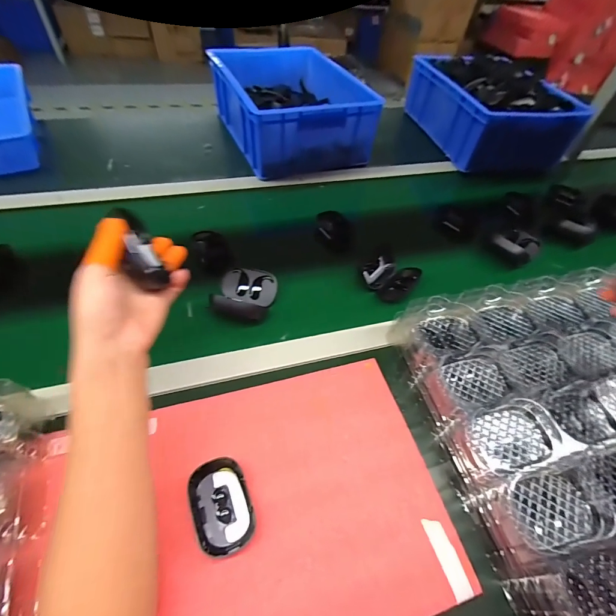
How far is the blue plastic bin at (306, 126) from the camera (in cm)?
86.2
